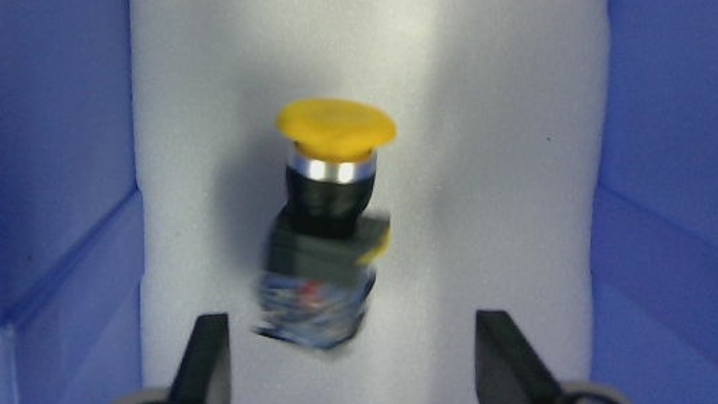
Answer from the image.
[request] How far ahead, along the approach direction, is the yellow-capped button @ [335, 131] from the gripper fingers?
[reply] 5.3cm
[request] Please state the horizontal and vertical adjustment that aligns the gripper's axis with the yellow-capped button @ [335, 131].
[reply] 0.2cm left / 4.5cm up
